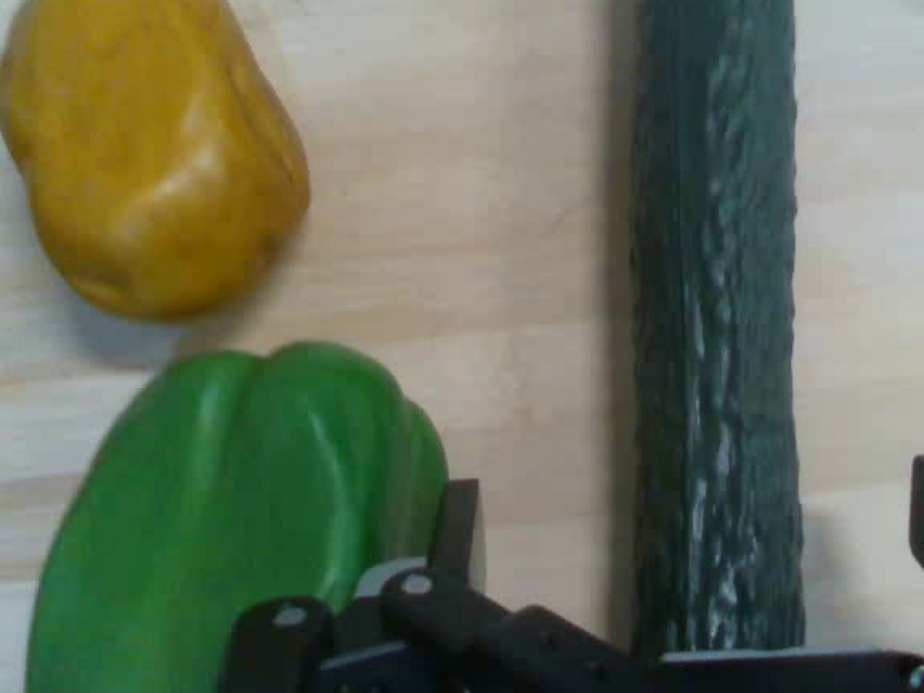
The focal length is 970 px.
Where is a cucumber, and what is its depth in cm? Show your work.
Pixel: (717, 307)
Endpoints: (633, 305), (793, 304)
Apparent size = √((793 − 633)² + (305 − 304)²) = 160 px
Real size ≈ 3.5 cm
Depth = focal length × real size ÷ apparent size = 970 × 3.5 ÷ 160 = 21.2 cm
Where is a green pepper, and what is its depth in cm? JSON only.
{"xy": [226, 531], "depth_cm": 17.9}
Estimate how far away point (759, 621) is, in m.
0.191
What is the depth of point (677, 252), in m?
0.215
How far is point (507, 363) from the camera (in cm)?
25.3
